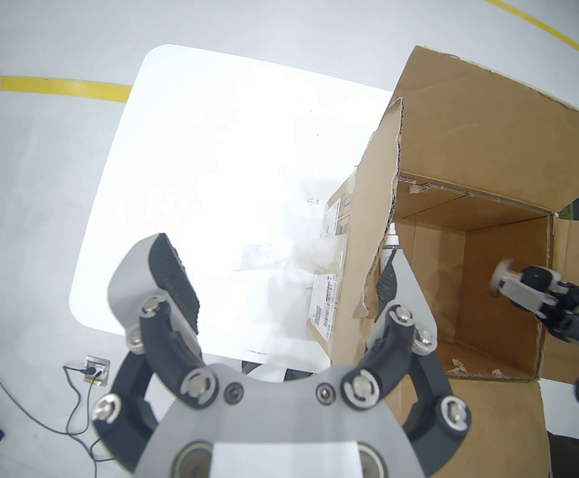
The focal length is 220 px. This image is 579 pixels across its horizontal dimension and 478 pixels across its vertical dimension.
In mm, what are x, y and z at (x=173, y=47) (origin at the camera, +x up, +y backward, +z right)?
(413, -432, -231)

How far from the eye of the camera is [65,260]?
94.2 cm

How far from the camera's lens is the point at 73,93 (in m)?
1.02

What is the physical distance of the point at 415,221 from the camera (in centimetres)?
42.2

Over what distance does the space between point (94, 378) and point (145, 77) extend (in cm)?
119.5

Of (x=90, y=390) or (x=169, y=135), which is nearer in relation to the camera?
(x=169, y=135)

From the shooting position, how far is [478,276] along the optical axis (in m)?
0.38

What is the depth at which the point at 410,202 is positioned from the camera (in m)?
0.33

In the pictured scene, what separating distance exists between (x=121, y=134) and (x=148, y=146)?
0.06 m

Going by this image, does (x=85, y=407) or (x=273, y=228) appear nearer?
(x=273, y=228)

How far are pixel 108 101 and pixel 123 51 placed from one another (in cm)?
29.6

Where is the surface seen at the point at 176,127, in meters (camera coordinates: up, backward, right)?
(0.224, -0.417, -0.208)

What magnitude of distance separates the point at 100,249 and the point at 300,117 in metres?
0.46

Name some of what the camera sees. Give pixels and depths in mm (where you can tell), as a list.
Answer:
- cable (90, 371)
- box (368, 223)
- metal flanged bushing (502, 277): 257 mm

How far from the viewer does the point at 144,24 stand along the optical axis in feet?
3.51

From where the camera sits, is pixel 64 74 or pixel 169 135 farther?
pixel 64 74

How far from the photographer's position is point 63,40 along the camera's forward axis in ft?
3.38

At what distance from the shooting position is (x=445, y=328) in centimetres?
40.7
